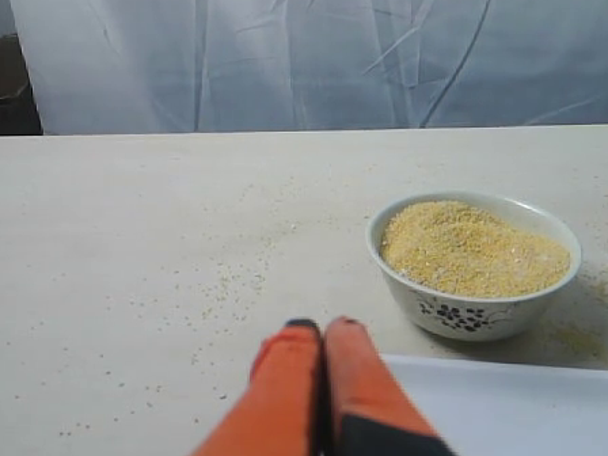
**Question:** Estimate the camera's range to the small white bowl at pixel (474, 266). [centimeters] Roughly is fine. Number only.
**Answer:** 43

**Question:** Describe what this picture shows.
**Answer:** A white bowl filled with yellow grains sits on a pale table with some grains scattered around it, while orange and black gripper fingers reach in from the bottom near a flat white object.

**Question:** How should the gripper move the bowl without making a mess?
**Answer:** Grip it firmly by the rim, keep it level and move it slowly so the contents don't spill.

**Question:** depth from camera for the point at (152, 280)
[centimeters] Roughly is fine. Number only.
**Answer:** 50

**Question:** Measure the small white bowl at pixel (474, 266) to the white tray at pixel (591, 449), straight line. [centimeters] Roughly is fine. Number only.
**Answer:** 13

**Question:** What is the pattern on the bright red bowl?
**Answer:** The bowl is white rather than red, and it has a dark floral pattern on its side.

